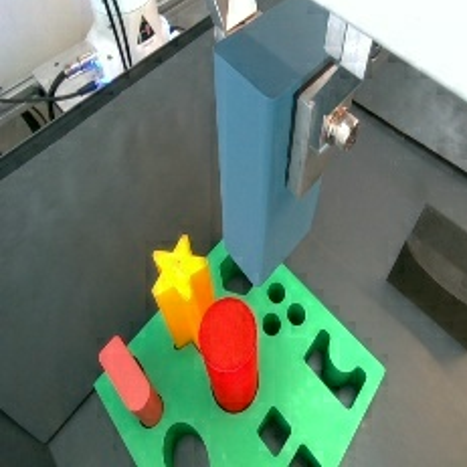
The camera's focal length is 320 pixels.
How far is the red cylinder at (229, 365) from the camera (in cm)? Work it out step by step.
Real span ≈ 10.3 cm
Opposite edges: (229, 298), (229, 411)
Span in the image = 411 - 298 = 113 px
Distance = focal length × real span / span in the image = 320 × 10.3 / 113 = 29.2 cm
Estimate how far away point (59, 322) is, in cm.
36.5
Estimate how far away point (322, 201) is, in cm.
52.4
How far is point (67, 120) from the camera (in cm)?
37.0
